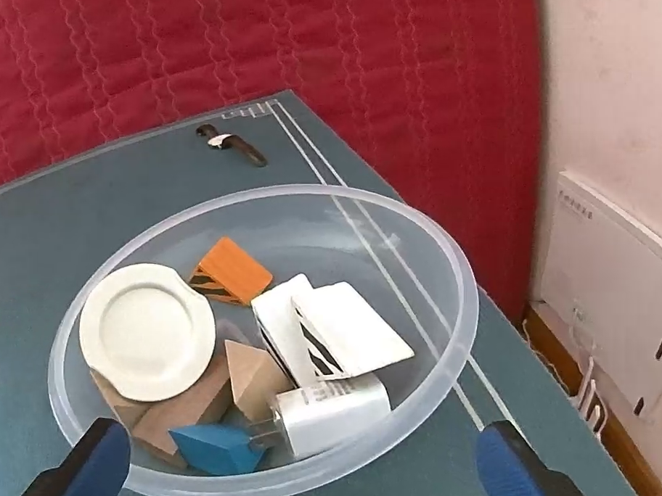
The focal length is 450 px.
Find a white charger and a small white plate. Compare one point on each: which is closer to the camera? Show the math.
White charger: at (337, 410), depth ~ 17.5 cm
Small white plate: at (144, 330), depth ~ 21.3 cm
Compare the depths: 17.5 < 21.3
Answer: white charger
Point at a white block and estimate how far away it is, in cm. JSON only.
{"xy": [337, 333], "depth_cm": 18.9}
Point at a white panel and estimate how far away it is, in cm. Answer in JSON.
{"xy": [627, 290], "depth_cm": 66.3}
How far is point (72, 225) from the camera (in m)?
0.427
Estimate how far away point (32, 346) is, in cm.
28.3
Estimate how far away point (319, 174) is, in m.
0.402
